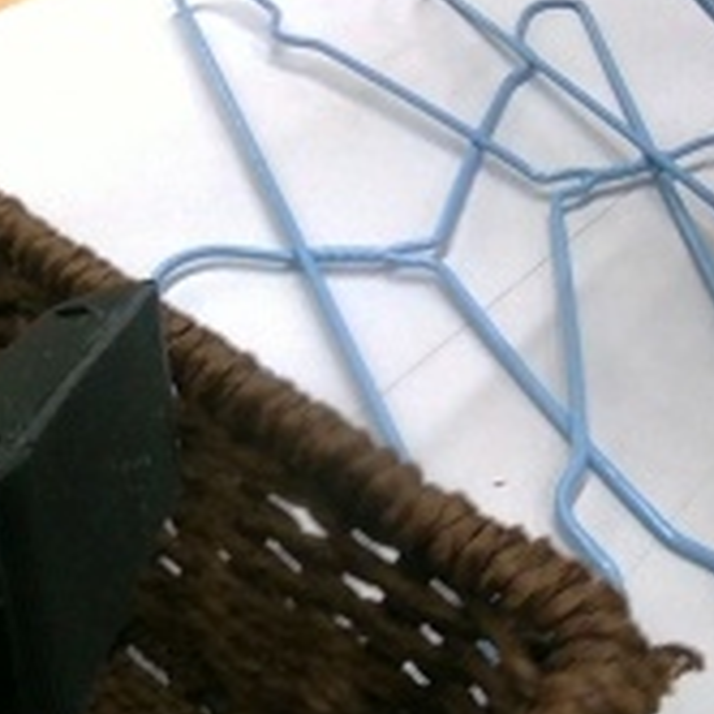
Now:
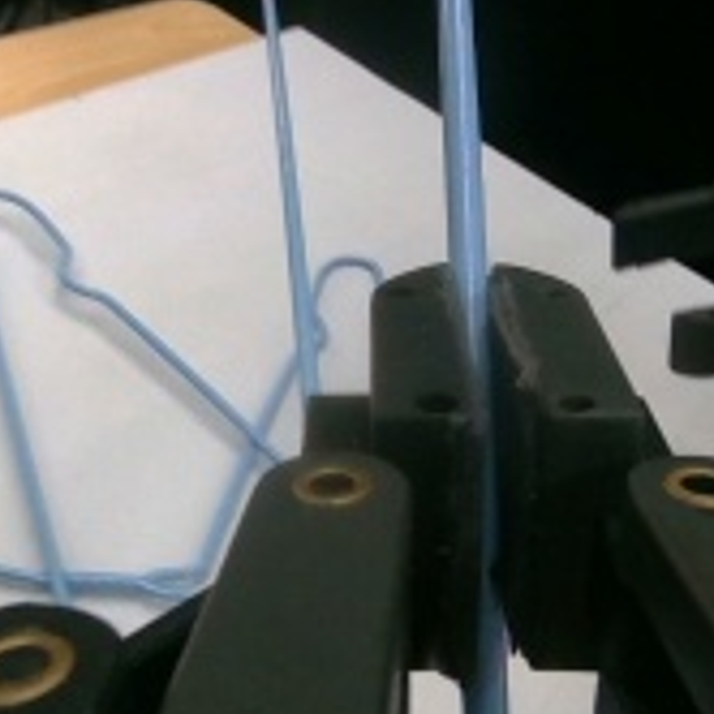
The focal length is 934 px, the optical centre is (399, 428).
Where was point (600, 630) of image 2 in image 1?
on the gripper
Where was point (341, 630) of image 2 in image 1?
on the gripper
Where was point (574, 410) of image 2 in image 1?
on the gripper
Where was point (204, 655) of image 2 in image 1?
on the gripper
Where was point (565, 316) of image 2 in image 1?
on the gripper
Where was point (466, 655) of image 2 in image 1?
on the gripper
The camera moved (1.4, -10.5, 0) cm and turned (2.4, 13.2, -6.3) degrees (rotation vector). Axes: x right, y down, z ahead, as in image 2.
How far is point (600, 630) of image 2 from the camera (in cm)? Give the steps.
Match in image 1: it moves with the camera, so can't triangulate
Depth: about 8.9 cm
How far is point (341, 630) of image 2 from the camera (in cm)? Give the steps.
Match in image 1: it moves with the camera, so can't triangulate
Depth: about 6.3 cm
